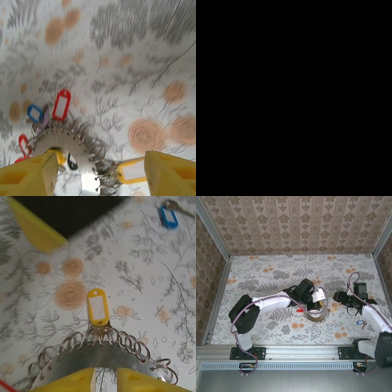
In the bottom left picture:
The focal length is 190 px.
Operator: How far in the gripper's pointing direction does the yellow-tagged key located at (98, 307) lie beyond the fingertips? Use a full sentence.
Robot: The fingertips would draw even with the yellow-tagged key located at (98, 307) after a forward move of 0.131 metres.
